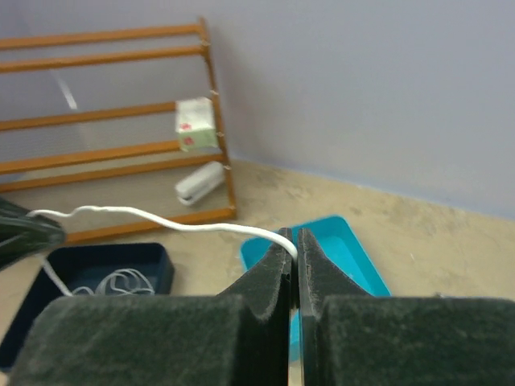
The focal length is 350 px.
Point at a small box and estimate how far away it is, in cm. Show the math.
Position in the image: (195, 128)
Opposite edges: (176, 126), (214, 121)
Apparent span = sqrt((214 - 176)^2 + (126 - 121)^2) = 38 px
Real span ≈ 5.8 cm
Depth = focal length * real span / apparent span = 350 * 5.8 / 38 = 53.4 cm
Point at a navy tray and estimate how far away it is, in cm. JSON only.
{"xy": [82, 264], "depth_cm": 57.6}
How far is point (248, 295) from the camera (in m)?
0.077
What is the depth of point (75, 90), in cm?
80.7
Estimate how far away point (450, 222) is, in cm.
65.9
